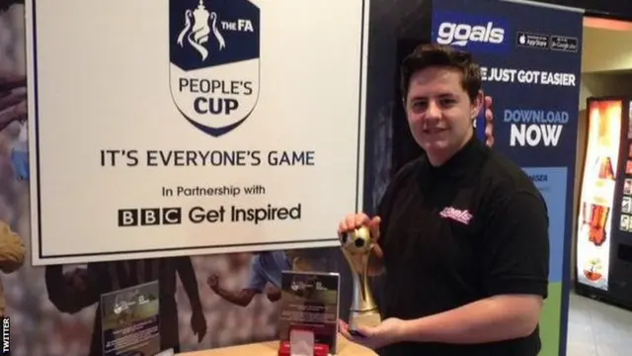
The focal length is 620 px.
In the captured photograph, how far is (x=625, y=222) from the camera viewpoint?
535 centimetres

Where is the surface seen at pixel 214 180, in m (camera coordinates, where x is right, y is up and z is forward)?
(-0.33, -0.01, 1.98)

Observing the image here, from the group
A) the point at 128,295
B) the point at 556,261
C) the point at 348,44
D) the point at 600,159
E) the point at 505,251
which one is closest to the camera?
the point at 505,251

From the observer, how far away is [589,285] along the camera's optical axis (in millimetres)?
5715

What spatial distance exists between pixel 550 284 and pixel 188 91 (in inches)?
66.3

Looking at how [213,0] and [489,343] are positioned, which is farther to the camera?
[213,0]

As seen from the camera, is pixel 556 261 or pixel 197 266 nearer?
pixel 197 266

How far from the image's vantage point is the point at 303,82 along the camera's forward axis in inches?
82.1

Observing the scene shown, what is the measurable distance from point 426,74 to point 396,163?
770 mm

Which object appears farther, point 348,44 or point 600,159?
point 600,159

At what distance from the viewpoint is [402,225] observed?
64.8 inches

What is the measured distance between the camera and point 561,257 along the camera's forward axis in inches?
102

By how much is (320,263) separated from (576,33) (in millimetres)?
1432

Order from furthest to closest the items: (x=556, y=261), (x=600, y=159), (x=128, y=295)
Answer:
(x=600, y=159), (x=556, y=261), (x=128, y=295)

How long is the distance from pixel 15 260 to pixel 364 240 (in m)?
0.99

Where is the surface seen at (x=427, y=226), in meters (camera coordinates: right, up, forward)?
(0.28, -0.12, 1.56)

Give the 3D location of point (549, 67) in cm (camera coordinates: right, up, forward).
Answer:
(94, 44, 249)

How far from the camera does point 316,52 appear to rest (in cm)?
210

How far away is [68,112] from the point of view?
1770mm

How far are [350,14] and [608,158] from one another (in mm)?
4226

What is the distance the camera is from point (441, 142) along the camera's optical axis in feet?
5.01

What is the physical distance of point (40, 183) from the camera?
1.75 metres

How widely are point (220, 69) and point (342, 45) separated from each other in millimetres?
440
